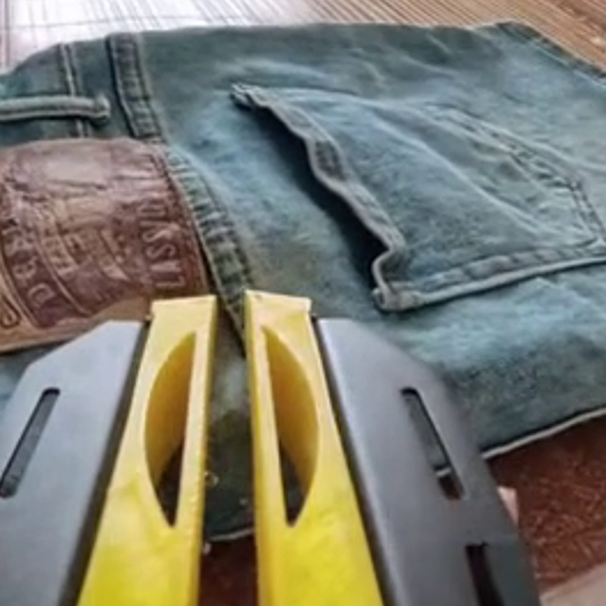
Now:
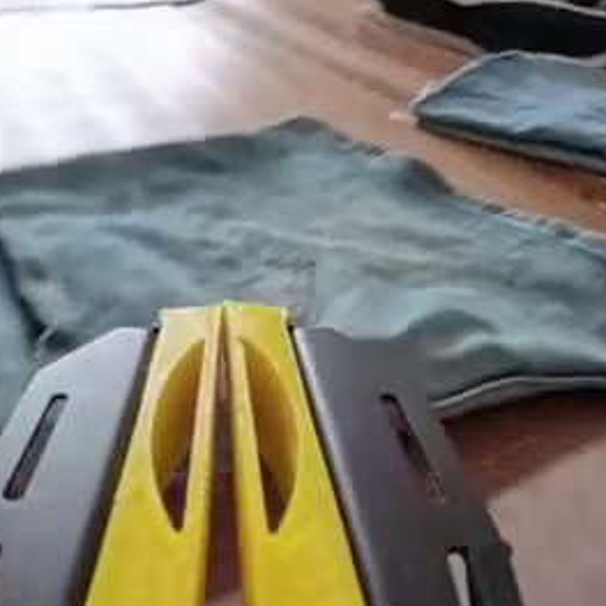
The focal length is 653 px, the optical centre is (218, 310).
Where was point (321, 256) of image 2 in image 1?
[586, 178]
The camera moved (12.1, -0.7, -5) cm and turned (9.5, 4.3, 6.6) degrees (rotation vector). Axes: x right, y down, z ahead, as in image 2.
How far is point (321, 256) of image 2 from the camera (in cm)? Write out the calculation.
Match in image 1: (586, 178)
Lens distortion: too large to triangulate
Depth ≈ 43.4 cm
